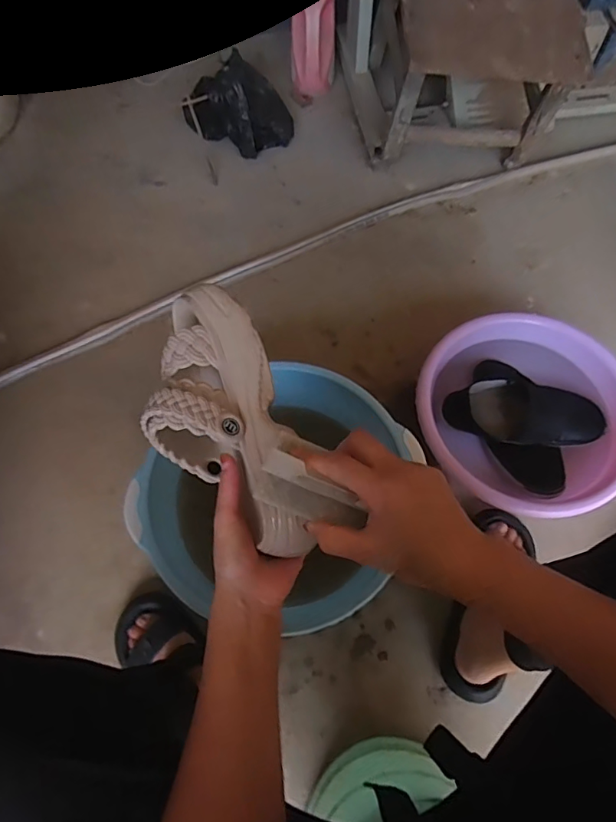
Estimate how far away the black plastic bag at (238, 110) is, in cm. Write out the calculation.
Edge pixels: (203, 76), (275, 147)
True size ≈ 22.8 cm
Size in pixels = √((275 - 203)² + (147 - 76)²) = 101 px
Focal length ≈ 500 px
Depth = focal length · true size / size in pixels = 500 · 22.8 / 101 = 112.9 cm
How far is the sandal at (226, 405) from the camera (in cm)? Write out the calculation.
Edge pixels: (189, 290), (286, 558)
True size ≈ 25.6 cm
Size in pixels = √((286 - 189)² + (558 - 290)²) = 285 px
Depth = focal length · true size / size in pixels = 500 · 25.6 / 285 = 44.9 cm
